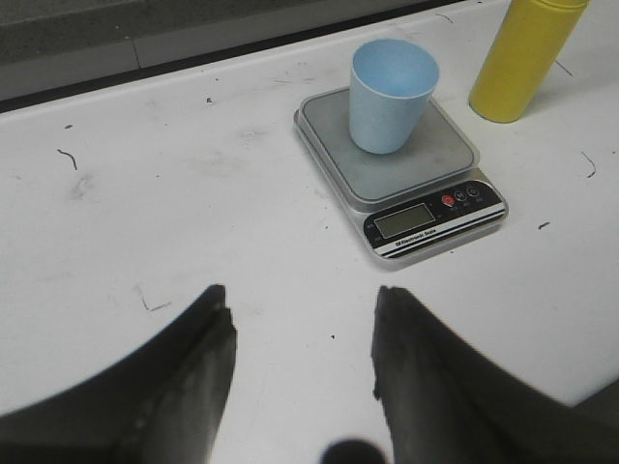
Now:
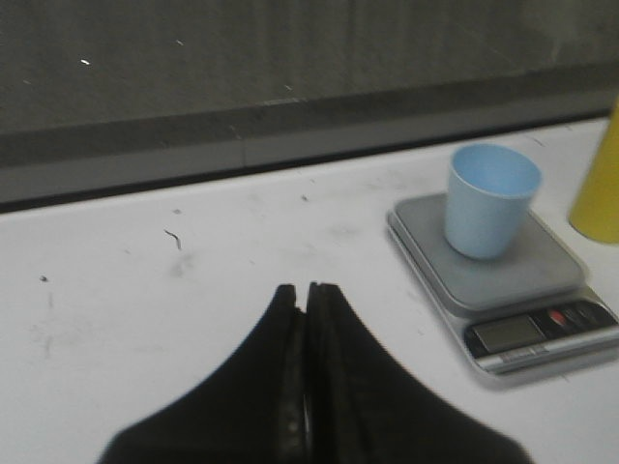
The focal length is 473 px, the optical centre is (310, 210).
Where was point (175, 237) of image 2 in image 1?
[70, 156]
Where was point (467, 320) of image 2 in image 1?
[367, 213]
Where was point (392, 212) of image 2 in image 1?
[298, 110]
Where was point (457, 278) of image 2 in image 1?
[359, 175]
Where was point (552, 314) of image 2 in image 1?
[444, 198]
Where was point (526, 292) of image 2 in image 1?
[421, 181]
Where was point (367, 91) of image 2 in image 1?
out of view
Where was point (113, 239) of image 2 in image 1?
[4, 163]
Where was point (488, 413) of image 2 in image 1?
hidden
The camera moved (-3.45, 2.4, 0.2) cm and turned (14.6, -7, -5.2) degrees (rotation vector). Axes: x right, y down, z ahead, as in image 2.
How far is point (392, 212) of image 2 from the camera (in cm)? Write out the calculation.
Match in image 1: (298, 110)
Lens distortion: small
Corrected for the turn = (298, 110) rotated by (-14.6, 7, 5.2) degrees = (359, 234)
Parallax in x = 359 - 392 = -33 px
Pixels from centre = 359 - 310 = 49 px
Depth = (focal length * move right - pixels from centre * move ahead) / parallax = (473 * (-3.45) - 49 * 0.2) / (-33) = (-1631.85 - 9.8) / (-33) = -1641.65 / (-33) = 49.7 cm
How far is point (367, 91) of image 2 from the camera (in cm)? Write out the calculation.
Match in image 1: out of view, so can't triangulate
Depth ~ 56.8 cm
